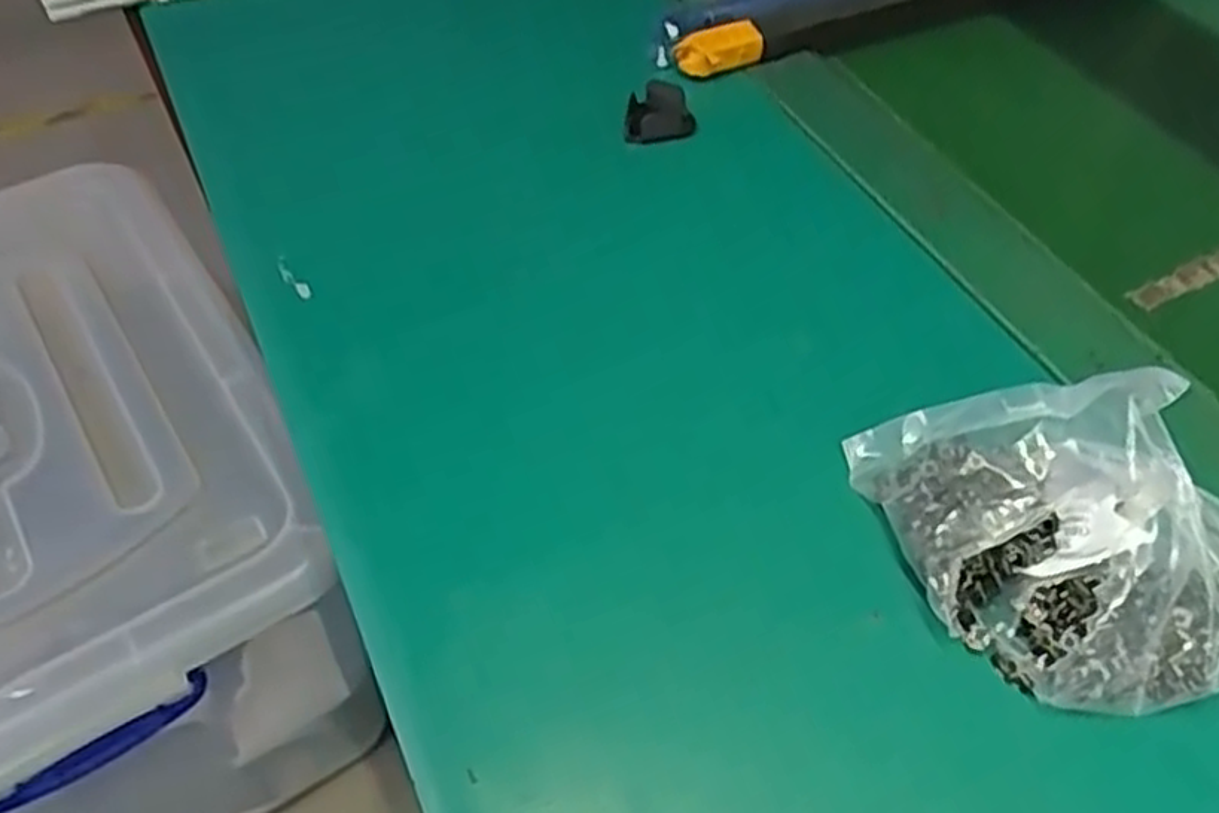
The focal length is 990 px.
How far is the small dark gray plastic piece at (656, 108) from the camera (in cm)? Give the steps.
Edges: (624, 120), (696, 121)
Physical size: about 4.0 cm
Size in pixels = sqrt((696 - 624)^2 + (121 - 120)^2) = 72 px
Depth = focal length * physical size / size in pixels = 990 * 4.0 / 72 = 55.0 cm
